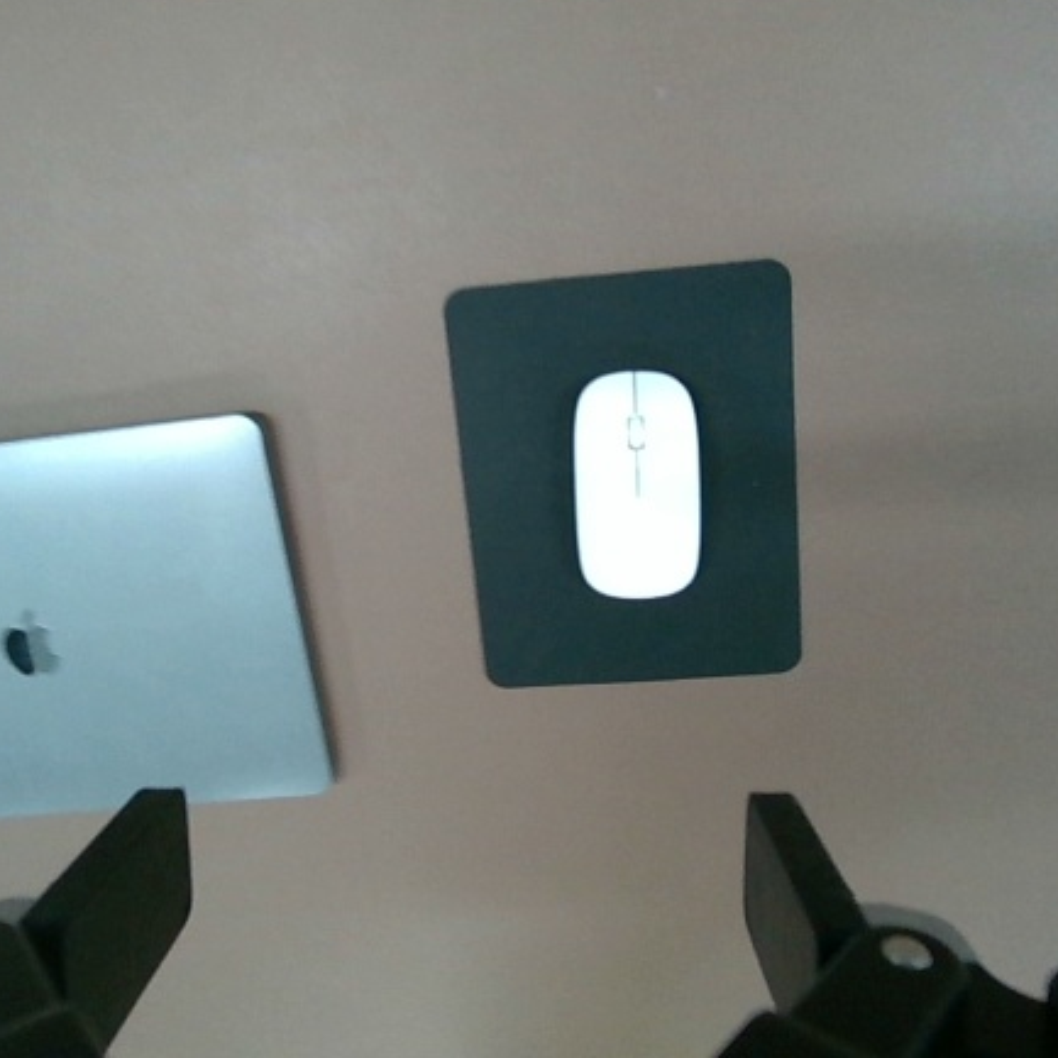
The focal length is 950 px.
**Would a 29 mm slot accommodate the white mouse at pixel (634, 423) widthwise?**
No

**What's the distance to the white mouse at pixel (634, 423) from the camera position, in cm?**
Close to 43.9 cm.

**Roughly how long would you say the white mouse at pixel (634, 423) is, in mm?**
Around 110 mm long.

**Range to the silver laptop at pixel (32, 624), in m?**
Roughly 0.504 m.

